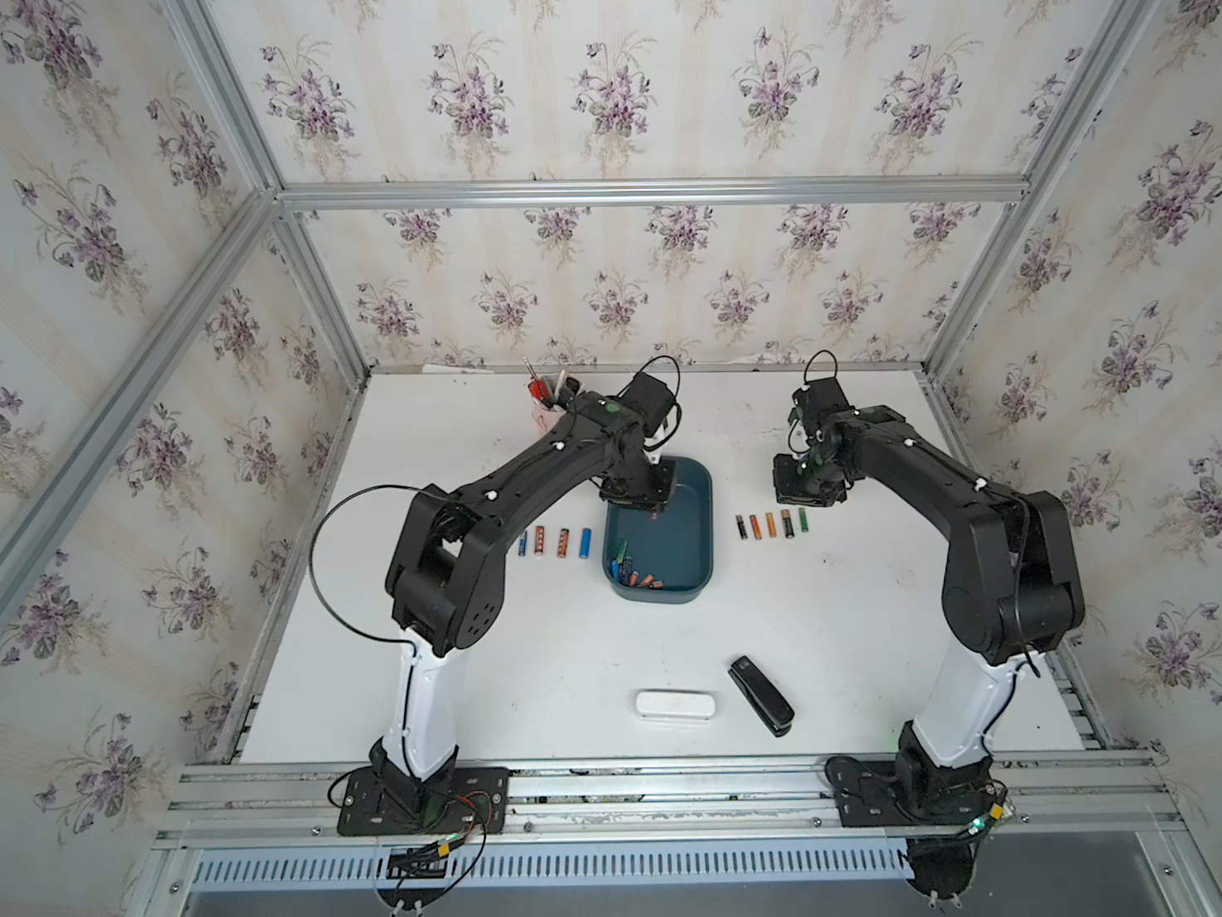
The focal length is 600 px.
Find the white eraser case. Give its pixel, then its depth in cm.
(646, 703), 79.8 cm
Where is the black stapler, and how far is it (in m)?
(772, 707), 0.786 m
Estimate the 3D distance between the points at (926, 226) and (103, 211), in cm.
116.6
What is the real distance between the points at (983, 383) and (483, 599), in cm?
103.0
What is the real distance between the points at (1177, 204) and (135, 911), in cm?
150.2
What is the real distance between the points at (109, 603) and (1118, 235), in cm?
135.2
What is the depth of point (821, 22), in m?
0.82
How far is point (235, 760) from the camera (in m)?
0.80
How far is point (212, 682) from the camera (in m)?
0.83
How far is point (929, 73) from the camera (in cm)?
86.4
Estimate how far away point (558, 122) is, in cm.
91.1
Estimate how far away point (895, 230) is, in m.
1.05
